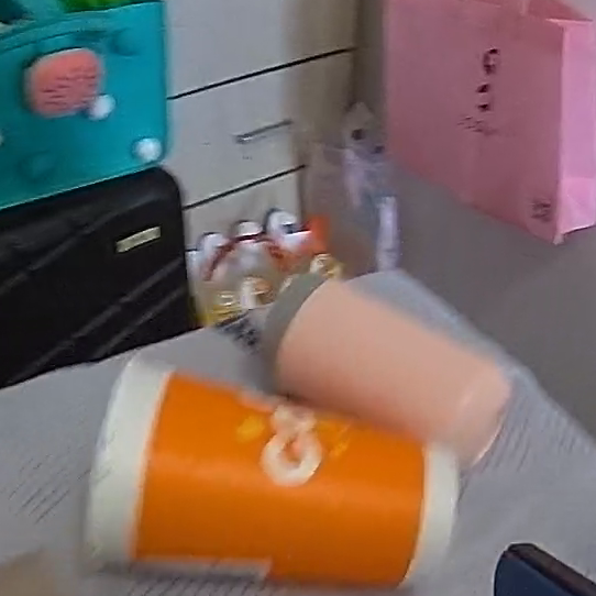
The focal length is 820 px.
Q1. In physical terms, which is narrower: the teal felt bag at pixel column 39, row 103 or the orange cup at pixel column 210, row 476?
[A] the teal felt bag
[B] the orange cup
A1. B

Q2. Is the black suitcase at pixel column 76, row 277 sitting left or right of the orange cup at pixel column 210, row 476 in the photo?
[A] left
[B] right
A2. A

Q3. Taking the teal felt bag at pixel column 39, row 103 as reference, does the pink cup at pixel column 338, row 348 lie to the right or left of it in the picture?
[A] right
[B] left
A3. A

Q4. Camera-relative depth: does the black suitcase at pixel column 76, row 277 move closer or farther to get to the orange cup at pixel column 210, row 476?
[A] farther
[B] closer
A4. B

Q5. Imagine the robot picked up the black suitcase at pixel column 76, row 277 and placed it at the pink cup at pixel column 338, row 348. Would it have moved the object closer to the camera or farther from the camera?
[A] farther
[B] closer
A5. B

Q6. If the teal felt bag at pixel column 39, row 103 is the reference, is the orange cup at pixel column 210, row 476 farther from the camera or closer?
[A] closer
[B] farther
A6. A

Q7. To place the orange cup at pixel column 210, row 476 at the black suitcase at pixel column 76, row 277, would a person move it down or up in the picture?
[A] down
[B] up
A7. B

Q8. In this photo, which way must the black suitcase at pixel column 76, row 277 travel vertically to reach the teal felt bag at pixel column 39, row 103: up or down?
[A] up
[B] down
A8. A

